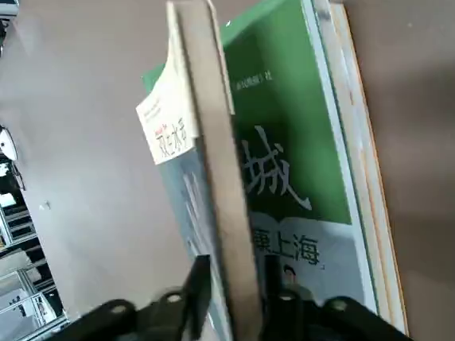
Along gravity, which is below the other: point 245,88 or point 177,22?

Point 245,88

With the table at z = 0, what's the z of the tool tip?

8.0 cm

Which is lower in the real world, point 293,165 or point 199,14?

Point 293,165

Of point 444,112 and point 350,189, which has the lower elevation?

Point 444,112

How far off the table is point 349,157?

3.7 cm

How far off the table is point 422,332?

0.0 cm

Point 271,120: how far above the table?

4.3 cm

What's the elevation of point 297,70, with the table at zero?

4.4 cm

